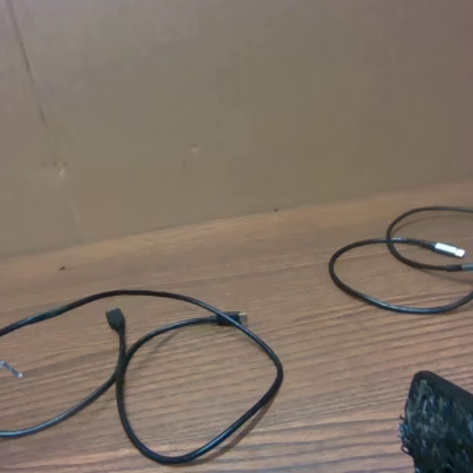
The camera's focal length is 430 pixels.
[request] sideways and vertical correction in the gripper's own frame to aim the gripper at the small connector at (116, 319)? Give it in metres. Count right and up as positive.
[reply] (-0.089, -0.192)
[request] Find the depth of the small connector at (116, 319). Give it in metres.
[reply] 0.440
